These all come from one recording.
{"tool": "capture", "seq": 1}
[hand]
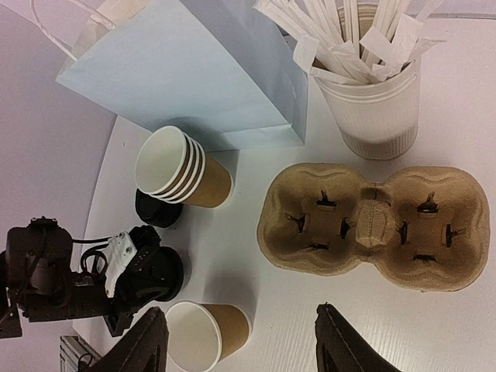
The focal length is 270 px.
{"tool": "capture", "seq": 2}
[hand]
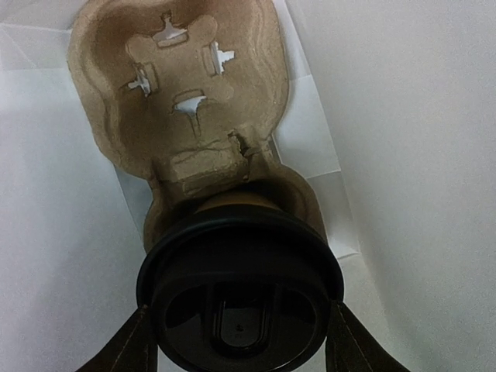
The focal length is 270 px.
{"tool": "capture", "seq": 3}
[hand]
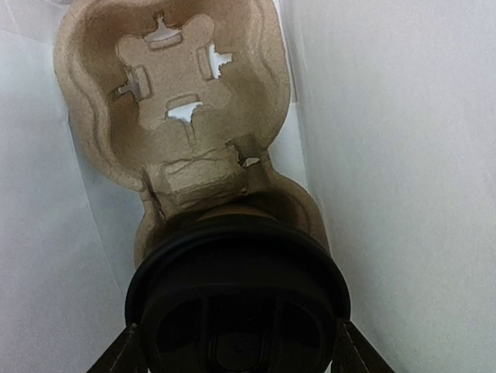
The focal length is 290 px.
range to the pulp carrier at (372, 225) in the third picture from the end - 0.202 m
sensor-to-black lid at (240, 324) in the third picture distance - 0.087 m
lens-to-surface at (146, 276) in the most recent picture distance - 0.093 m
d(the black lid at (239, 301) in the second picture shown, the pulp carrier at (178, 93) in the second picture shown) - 0.105 m
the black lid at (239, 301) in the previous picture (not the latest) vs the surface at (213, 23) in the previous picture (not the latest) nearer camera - the black lid at (239, 301) in the previous picture (not the latest)
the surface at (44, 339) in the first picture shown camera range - 0.482 m
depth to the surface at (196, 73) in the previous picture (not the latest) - 0.128 m
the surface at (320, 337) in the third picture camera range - 0.084 m
